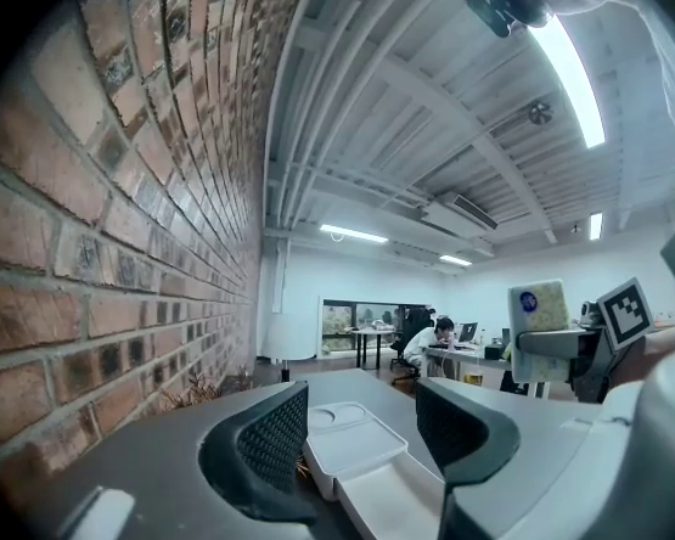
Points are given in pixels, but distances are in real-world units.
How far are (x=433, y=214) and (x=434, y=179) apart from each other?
55.0cm

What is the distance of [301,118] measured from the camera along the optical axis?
3.993 feet

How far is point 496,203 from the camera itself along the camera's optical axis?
7.866 feet

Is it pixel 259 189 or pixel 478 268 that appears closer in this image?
pixel 259 189

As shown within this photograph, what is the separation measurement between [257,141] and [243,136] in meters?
0.393

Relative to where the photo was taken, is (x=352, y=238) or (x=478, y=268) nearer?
(x=352, y=238)

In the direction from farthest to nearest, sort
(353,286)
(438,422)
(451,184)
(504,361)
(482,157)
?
(353,286), (451,184), (482,157), (504,361), (438,422)

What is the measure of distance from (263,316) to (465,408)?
159.71 inches

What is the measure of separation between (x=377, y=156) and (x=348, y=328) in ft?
12.043

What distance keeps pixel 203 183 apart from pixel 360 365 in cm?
387.2

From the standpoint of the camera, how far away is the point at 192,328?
461 mm

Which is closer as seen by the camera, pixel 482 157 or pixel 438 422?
pixel 438 422

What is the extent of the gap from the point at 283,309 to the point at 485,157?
13.365 ft

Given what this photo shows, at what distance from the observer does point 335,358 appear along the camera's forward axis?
156.90 inches

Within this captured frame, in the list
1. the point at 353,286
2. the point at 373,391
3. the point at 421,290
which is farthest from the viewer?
the point at 421,290

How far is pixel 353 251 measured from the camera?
13.226 ft

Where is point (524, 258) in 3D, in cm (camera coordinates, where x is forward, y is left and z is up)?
(327.9, -467.4, 40.3)

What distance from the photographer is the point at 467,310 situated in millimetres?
4561

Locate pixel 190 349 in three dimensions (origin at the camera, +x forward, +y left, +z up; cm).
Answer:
(43.2, 43.3, -22.0)

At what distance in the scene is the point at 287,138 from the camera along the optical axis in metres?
1.851

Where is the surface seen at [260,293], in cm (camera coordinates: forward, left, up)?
(374.4, 162.6, -48.3)

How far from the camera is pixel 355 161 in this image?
222.5 cm

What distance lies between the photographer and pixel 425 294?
16.542 ft
